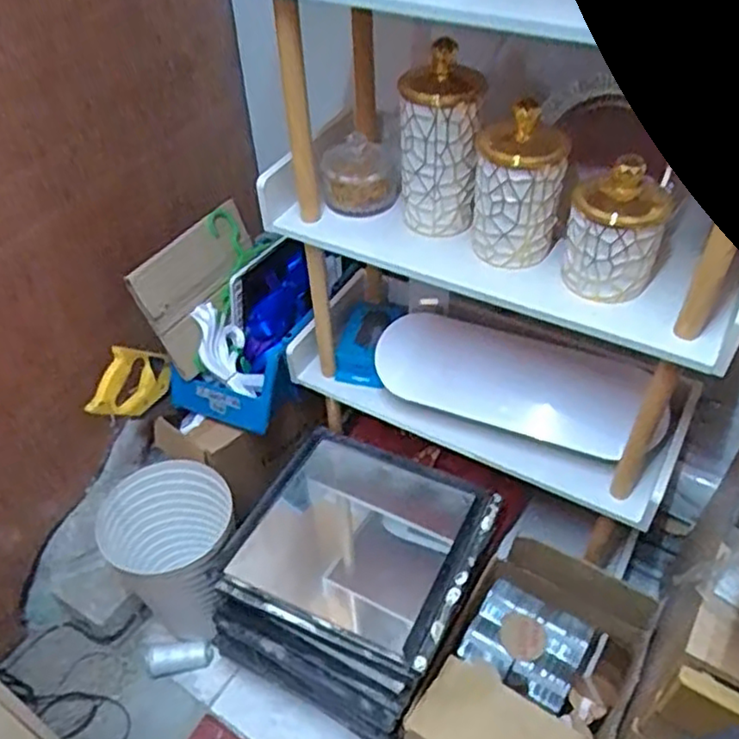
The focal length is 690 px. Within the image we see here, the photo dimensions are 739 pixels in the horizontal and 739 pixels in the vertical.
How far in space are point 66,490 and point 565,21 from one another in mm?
1166

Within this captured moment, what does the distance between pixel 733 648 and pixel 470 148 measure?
0.64 metres

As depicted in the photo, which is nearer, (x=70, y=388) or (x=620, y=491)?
(x=620, y=491)

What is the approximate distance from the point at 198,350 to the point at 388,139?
0.49 m

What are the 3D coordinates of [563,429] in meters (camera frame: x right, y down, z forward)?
(0.370, 0.114, 1.318)

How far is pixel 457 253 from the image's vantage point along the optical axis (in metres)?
0.96

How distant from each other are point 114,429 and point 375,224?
74.0cm

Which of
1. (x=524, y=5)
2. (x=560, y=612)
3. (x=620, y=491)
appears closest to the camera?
(x=524, y=5)

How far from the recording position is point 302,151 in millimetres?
949

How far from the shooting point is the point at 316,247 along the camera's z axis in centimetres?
104.7

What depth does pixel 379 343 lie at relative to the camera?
1.14 m

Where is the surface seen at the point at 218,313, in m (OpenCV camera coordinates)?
(-0.282, -0.104, 1.291)

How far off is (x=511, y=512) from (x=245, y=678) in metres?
0.57

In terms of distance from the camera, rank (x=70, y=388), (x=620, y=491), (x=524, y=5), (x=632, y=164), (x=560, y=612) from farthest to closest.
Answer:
(x=70, y=388), (x=560, y=612), (x=620, y=491), (x=524, y=5), (x=632, y=164)

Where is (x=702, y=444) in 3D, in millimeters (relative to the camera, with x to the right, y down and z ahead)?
(586, 133, 1217)

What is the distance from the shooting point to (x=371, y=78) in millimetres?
1045

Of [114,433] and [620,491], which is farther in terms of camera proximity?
[114,433]

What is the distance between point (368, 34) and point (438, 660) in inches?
36.69

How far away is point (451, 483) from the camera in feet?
3.90

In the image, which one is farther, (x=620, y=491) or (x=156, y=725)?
(x=156, y=725)

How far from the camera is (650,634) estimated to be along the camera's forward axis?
979 mm

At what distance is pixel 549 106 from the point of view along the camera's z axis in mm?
944

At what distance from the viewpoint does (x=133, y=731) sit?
1.22 metres
